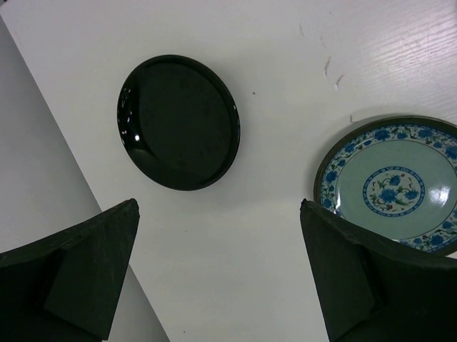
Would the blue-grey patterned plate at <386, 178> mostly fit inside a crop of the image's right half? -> yes
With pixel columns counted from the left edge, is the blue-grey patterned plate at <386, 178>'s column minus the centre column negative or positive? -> positive
